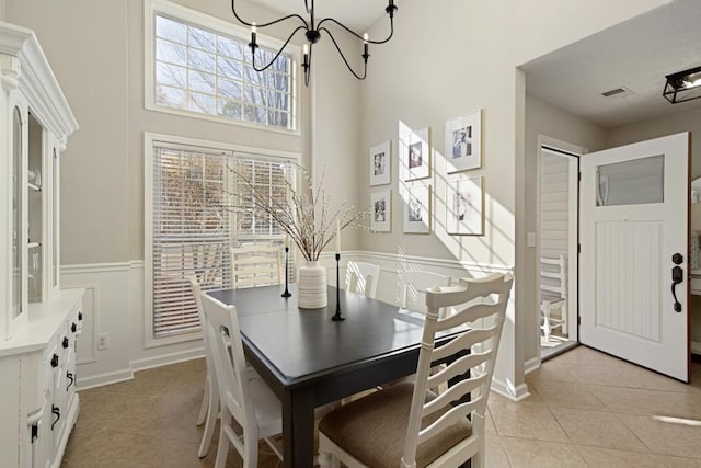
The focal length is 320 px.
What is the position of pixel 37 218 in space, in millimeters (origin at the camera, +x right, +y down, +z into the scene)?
(-1662, -82, 1717)

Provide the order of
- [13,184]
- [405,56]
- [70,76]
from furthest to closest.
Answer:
[405,56], [70,76], [13,184]

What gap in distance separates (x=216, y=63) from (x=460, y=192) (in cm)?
282

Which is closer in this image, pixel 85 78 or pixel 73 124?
pixel 73 124

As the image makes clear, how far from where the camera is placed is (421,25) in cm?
321

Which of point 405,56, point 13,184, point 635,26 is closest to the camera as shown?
point 13,184

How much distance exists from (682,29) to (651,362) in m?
2.63

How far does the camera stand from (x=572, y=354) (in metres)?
3.27

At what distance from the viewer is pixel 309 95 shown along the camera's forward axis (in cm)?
386

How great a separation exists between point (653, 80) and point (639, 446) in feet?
9.02

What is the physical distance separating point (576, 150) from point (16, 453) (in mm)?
4590

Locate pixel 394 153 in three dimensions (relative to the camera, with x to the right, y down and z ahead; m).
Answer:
(0.50, -0.90, 3.62)

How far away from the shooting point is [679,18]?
1.87 m

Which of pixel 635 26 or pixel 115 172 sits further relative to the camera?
pixel 115 172

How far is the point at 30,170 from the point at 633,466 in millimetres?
3482

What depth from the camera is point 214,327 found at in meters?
1.33

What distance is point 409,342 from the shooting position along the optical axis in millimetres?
1415

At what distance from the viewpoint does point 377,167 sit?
3.86 meters

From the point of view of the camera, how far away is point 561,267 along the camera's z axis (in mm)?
3988

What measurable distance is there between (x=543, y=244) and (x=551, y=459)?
3.30 metres

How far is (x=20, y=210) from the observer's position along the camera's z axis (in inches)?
54.8

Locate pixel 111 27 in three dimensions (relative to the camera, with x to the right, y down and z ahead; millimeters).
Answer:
(-1987, -1710, 2682)

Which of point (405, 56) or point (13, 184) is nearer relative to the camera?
point (13, 184)
